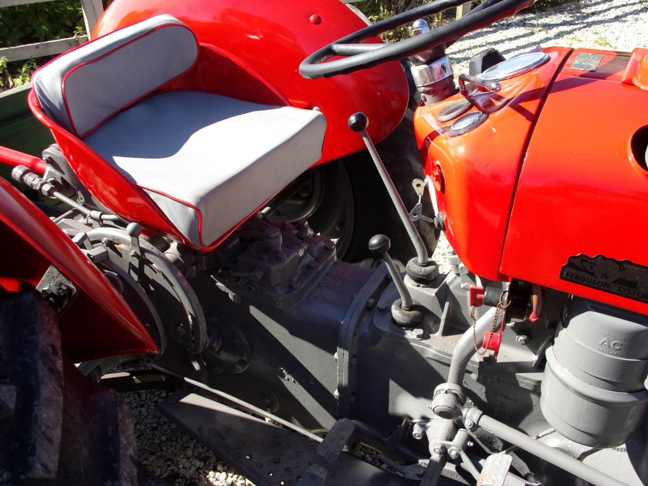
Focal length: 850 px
### Which one is more distant from the lens: the small chain or the metal linkage rod @ (x=240, y=403)?
metal linkage rod

### camera to the gear lever @ (x=404, y=214) distance pls
Use feet. Roughly is fine. Number only.
5

### How much is the distance from the small chain @ (x=494, y=323) to the metal linkage rod @ (x=240, y=403) (feet)? Roughly is fine. Number only.
2

### If I'm looking through this camera, how far away is the seat cushion @ (x=210, y=155) (feet)? Roughly is fine. Number only.
5

